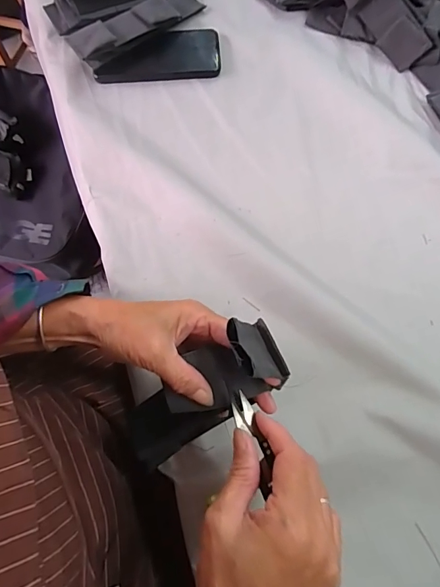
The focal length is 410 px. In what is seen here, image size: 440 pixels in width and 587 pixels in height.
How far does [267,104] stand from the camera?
48.4cm

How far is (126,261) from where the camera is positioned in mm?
431

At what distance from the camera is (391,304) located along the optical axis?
428 millimetres

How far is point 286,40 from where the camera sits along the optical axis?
52.3 cm

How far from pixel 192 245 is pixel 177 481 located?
220 millimetres

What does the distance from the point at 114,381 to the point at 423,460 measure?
298mm

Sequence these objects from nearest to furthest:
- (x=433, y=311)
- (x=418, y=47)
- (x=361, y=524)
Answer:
(x=361, y=524)
(x=433, y=311)
(x=418, y=47)

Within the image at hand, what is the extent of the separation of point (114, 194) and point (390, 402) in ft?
1.13

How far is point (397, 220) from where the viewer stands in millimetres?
450

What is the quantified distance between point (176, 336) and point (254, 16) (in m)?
0.48

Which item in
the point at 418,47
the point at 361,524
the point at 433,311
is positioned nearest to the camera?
the point at 361,524

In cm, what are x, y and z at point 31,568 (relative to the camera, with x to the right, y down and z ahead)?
(-10.1, 13.9, 22.6)

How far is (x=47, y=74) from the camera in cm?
48.8

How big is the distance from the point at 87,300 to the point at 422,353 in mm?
310

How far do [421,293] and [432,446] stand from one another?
0.464 ft

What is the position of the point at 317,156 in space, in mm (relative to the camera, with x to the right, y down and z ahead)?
(107, -165, 467)

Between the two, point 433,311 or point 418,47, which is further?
point 418,47

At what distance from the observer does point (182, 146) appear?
471 millimetres

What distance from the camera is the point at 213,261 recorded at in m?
0.42

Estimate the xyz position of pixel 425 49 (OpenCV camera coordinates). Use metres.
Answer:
(0.243, -0.303, 0.489)

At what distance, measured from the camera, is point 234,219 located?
445 millimetres

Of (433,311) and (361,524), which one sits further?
(433,311)
